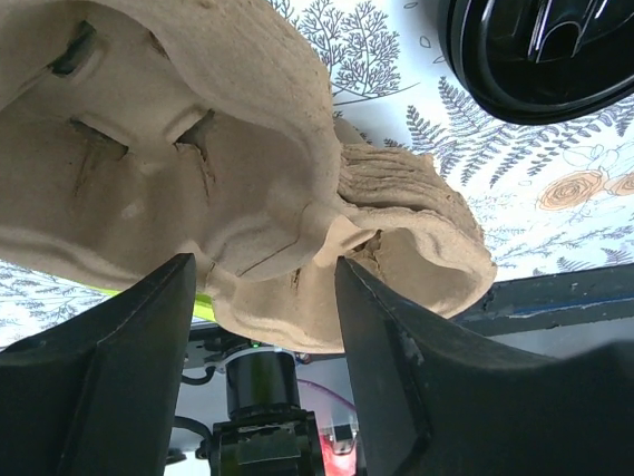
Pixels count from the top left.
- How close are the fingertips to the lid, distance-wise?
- Around 12.3 centimetres to the lid.
